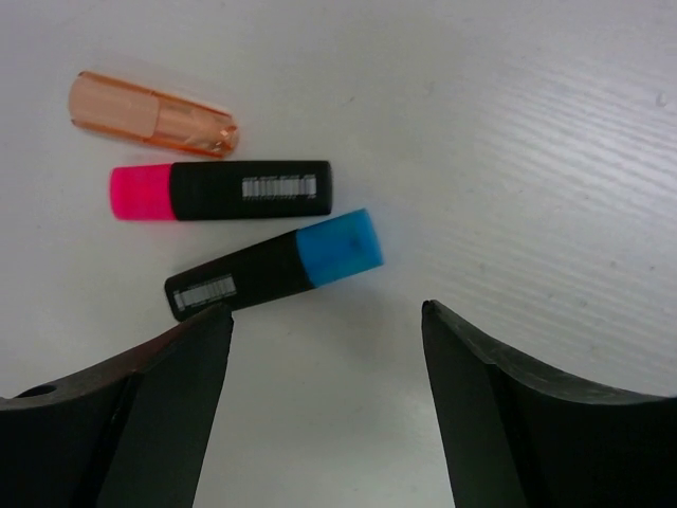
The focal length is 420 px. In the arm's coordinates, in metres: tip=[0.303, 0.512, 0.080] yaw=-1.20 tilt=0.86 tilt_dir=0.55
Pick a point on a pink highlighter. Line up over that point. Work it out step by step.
Pink highlighter: pixel (222, 191)
Going straight down, the gripper lands at: (350, 295)
Gap right in the picture ≈ -0.055 m
Gap up in the picture ≈ 0.049 m
Picture right, in the arm's axes = (cos(yaw), sin(yaw)) = (cos(-1.20), sin(-1.20)) = (0.362, -0.932)
Picture up, in the arm's axes = (-sin(yaw), cos(yaw)) = (0.932, 0.362)
Move = gap right × picture right + gap up × picture up = -0.055 × (0.362, -0.932) + 0.049 × (0.932, 0.362) = (0.026, 0.069) m
Target = tip + move = (0.303, 0.512) + (0.026, 0.069) = (0.329, 0.581) m
Distance to move = √(0.026² + 0.069²) = 0.074 m
Lined up before moving (within 0.02 m)? 0.074 ≥ 0.02, so no
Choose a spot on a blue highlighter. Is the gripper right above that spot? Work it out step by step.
Blue highlighter: pixel (277, 262)
Going straight down, the gripper lands at: (350, 295)
Gap right in the picture ≈ -0.029 m
Gap up in the picture ≈ 0.017 m
Picture right, in the arm's axes = (cos(yaw), sin(yaw)) = (cos(-1.20), sin(-1.20)) = (0.362, -0.932)
Picture up, in the arm's axes = (-sin(yaw), cos(yaw)) = (0.932, 0.362)
Move = gap right × picture right + gap up × picture up = -0.029 × (0.362, -0.932) + 0.017 × (0.932, 0.362) = (0.005, 0.033) m
Target = tip + move = (0.303, 0.512) + (0.005, 0.033) = (0.308, 0.545) m
Distance to move = √(0.005² + 0.033²) = 0.033 m
Lined up (within 0.02 m)? 0.033 ≥ 0.02, so no
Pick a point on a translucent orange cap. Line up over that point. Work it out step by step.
Translucent orange cap: pixel (153, 113)
Going straight down, the gripper lands at: (350, 295)
Gap right in the picture ≈ -0.087 m
Gap up in the picture ≈ 0.085 m
Picture right, in the arm's axes = (cos(yaw), sin(yaw)) = (cos(-1.20), sin(-1.20)) = (0.362, -0.932)
Picture up, in the arm's axes = (-sin(yaw), cos(yaw)) = (0.932, 0.362)
Move = gap right × picture right + gap up × picture up = -0.087 × (0.362, -0.932) + 0.085 × (0.932, 0.362) = (0.048, 0.112) m
Target = tip + move = (0.303, 0.512) + (0.048, 0.112) = (0.351, 0.624) m
Distance to move = √(0.048² + 0.112²) = 0.122 m
Lined up before moving (within 0.02 m)? 0.122 ≥ 0.02, so no
